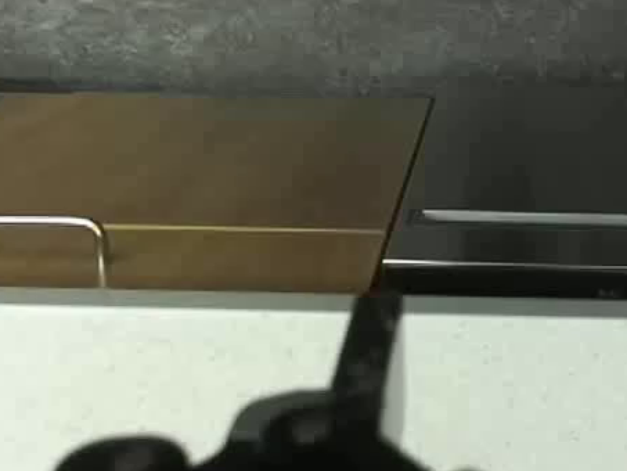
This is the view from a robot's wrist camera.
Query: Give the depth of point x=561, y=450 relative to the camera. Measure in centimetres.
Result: 54.0 cm.
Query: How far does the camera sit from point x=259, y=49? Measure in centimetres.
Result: 138.0 cm.
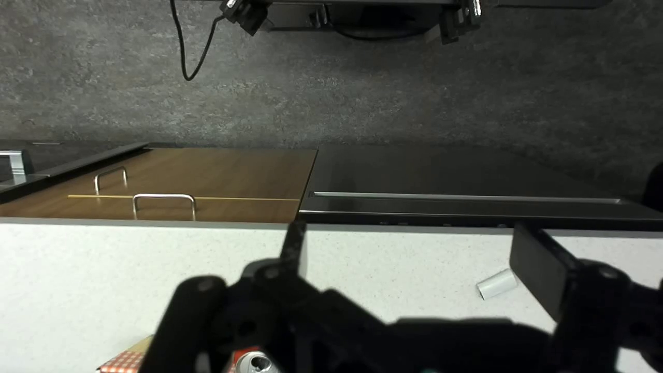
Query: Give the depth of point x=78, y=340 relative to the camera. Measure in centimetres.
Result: 58.8 cm.
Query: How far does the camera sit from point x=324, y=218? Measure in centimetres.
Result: 62.1 cm.
